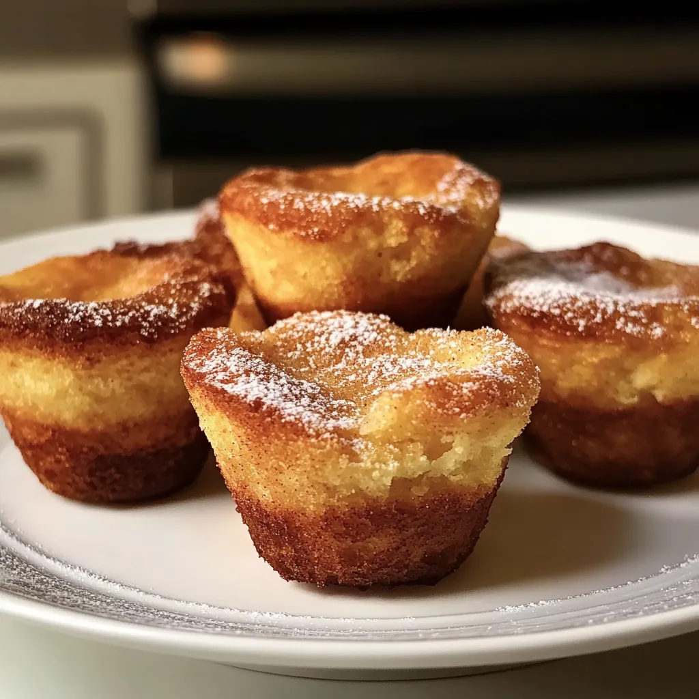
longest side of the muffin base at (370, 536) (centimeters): 4.5
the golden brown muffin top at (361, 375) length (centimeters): 7.2
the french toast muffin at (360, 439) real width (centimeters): 6.0
